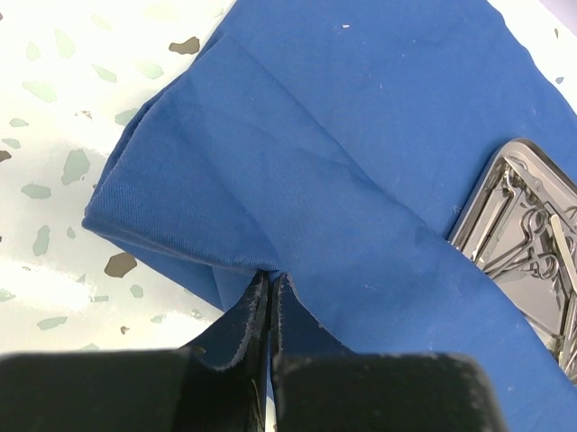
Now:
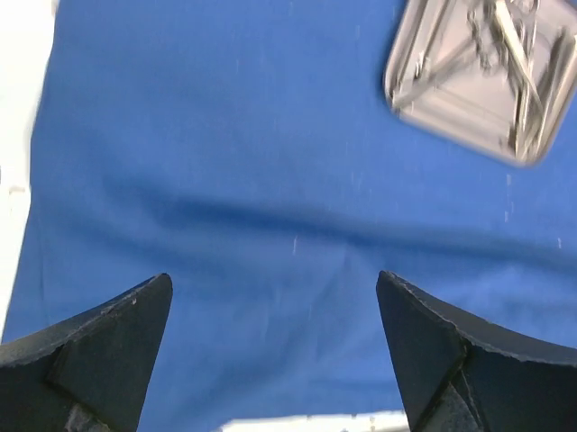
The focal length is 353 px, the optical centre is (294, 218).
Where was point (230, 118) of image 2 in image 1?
hidden
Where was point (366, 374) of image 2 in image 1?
out of view
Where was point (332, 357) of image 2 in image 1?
out of view
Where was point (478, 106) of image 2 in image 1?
[524, 314]
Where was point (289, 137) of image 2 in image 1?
hidden
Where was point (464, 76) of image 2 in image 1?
[514, 282]
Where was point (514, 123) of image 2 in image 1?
[558, 335]
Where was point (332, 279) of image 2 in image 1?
out of view
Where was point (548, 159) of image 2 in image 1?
out of view
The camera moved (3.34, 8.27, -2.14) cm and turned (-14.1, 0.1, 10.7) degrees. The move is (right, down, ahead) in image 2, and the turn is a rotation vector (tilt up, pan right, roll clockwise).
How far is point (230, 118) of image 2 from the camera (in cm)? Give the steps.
In image 1: hidden, so can't triangulate
Estimated depth ≈ 27.8 cm
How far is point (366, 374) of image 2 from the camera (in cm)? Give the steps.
In image 1: out of view, so can't triangulate
Estimated depth ≈ 42.6 cm
